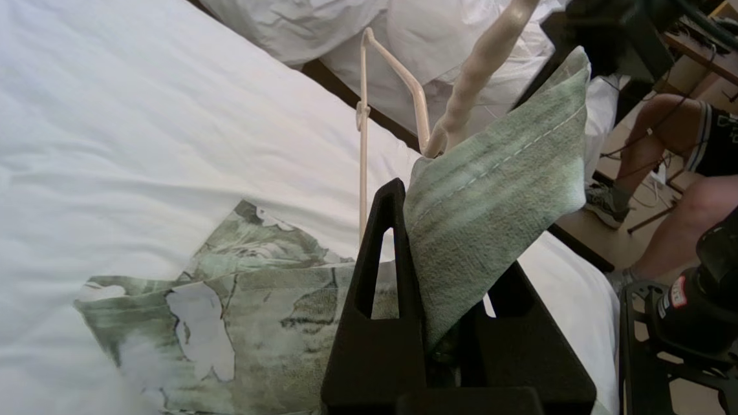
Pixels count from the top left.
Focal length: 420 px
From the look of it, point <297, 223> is 46.8 centimeters from the camera.
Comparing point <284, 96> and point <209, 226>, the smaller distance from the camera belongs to point <209, 226>.
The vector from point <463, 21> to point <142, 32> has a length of 65.5 centimeters.
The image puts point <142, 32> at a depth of 57.5 centimeters.
